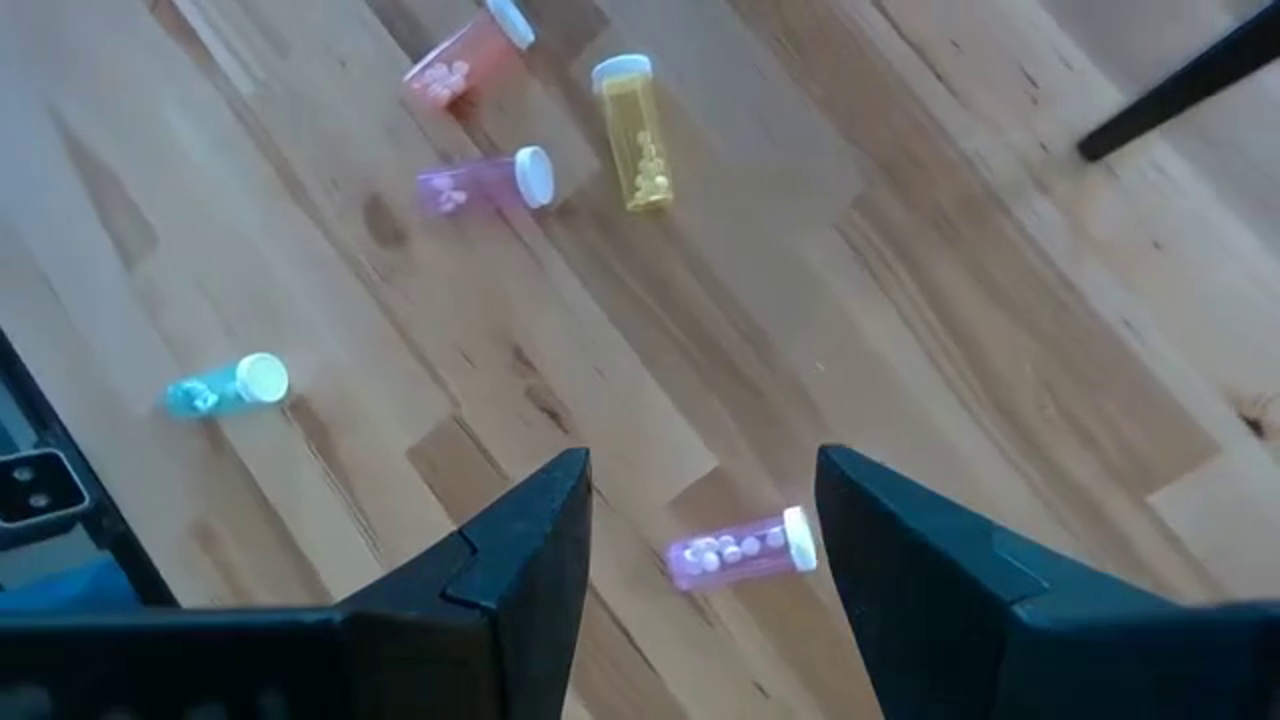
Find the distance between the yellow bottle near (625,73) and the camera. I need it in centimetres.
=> About 29.1 cm.
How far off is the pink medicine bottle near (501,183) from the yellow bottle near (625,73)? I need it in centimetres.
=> 8.0 cm
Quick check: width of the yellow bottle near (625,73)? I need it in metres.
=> 0.023 m or so.
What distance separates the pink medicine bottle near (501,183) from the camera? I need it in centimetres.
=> I'd estimate 31.8 cm.
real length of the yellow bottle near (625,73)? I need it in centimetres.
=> 6.8 cm end to end.
